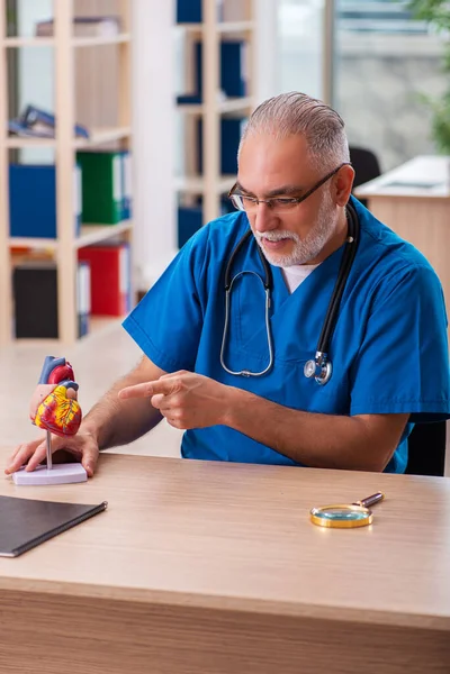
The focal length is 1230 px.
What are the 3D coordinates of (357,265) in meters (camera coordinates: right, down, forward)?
(0.21, -0.12, 2.00)

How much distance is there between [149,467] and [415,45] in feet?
20.6

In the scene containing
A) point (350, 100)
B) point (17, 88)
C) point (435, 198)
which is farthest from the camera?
point (350, 100)

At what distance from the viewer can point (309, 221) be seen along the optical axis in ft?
6.36

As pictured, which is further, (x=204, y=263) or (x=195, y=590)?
(x=204, y=263)

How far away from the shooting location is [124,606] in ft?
4.99

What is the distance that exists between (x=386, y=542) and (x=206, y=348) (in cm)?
67

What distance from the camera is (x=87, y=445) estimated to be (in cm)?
188

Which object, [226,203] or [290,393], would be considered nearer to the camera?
[290,393]

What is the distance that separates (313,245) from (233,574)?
0.71 meters

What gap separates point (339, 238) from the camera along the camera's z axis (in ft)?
6.66

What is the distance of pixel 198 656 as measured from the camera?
4.97 ft

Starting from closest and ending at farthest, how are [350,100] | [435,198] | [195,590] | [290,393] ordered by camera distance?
1. [195,590]
2. [290,393]
3. [435,198]
4. [350,100]

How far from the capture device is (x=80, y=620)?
155cm

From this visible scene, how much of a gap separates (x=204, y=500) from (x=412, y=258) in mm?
569

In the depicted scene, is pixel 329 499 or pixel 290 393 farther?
pixel 290 393

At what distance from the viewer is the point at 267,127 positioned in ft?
6.28

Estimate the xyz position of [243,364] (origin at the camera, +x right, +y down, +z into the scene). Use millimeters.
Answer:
(31, 46, 2066)

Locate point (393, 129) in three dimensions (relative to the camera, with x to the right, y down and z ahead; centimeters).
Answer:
(106, -131, 778)

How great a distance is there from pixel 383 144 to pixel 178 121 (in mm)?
1465

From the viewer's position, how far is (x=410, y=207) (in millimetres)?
4680

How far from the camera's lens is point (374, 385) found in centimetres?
192

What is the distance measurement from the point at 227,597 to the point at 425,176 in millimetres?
4143
